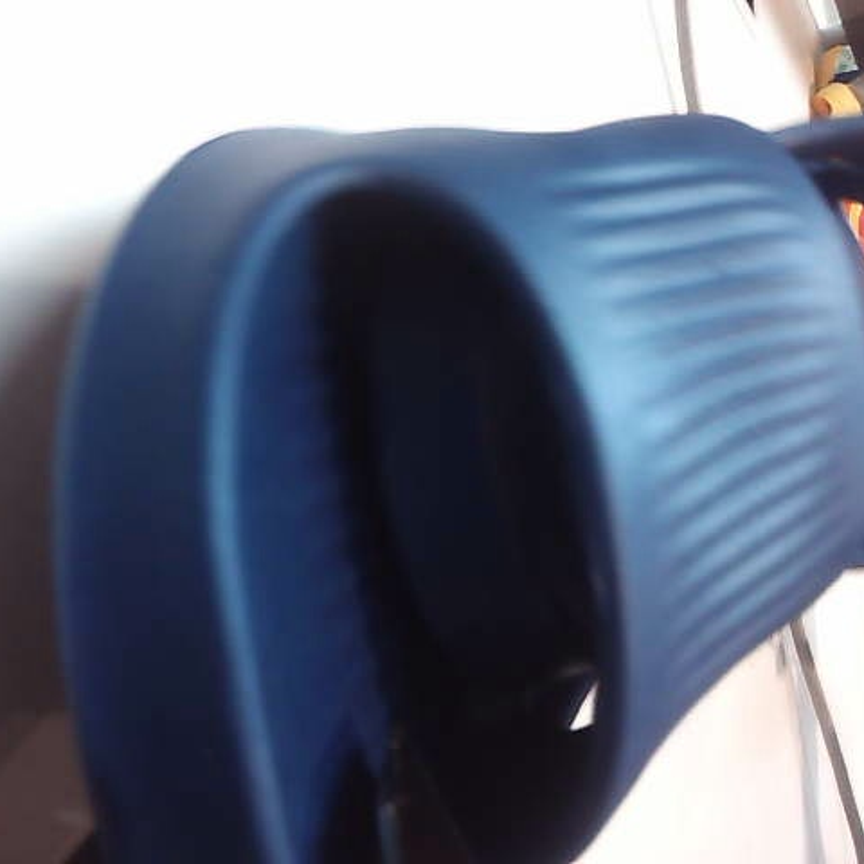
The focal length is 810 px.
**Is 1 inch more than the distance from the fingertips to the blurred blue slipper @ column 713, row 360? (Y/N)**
N.

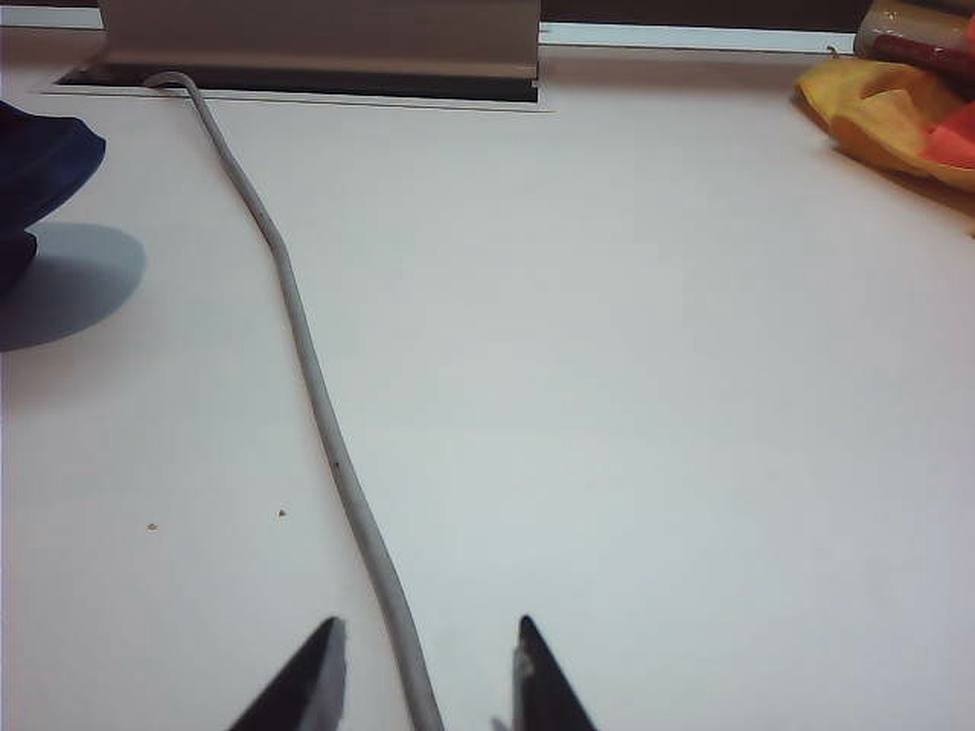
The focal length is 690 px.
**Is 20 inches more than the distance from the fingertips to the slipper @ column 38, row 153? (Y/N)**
Y.

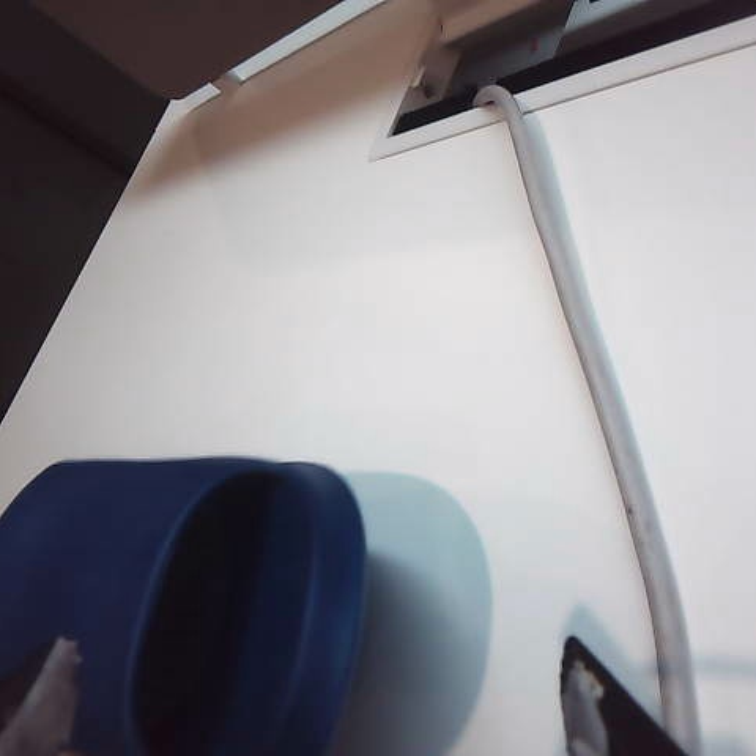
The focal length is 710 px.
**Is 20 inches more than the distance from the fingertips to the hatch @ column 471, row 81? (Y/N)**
Y.

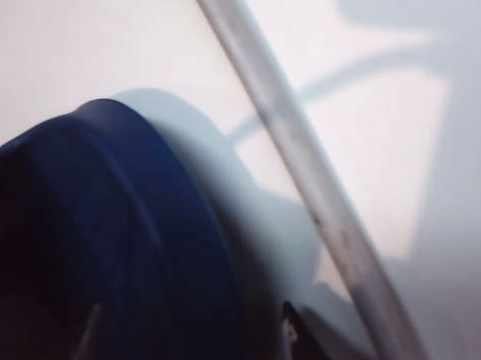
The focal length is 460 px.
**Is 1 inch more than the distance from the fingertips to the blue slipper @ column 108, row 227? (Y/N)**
N.

